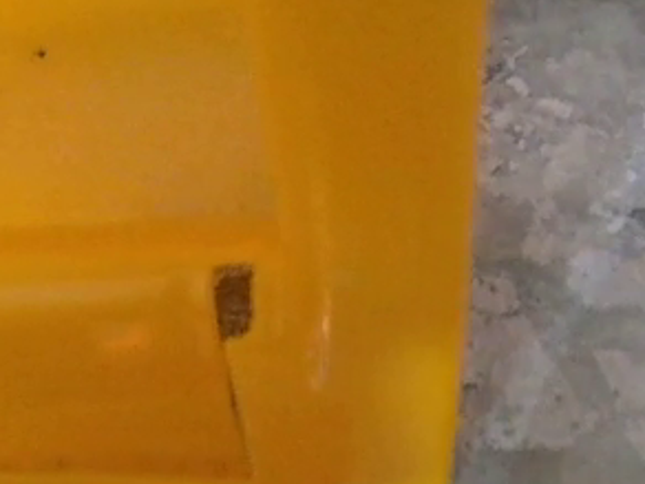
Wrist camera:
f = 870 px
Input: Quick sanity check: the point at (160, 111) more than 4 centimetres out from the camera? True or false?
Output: True.
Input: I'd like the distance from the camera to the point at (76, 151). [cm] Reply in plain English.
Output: The depth is 10.0 centimetres.
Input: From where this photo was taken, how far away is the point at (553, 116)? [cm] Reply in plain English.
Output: About 9.9 centimetres.
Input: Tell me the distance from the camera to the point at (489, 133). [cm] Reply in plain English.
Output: Roughly 9.9 centimetres.
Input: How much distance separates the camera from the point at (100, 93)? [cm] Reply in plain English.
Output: Somewhere near 10.0 centimetres.
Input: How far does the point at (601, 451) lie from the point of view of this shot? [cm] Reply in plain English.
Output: The depth is 9.7 centimetres.
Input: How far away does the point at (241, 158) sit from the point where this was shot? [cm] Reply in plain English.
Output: Maybe 9.9 centimetres.
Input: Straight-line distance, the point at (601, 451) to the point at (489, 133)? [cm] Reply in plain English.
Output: They're about 3.7 centimetres apart.
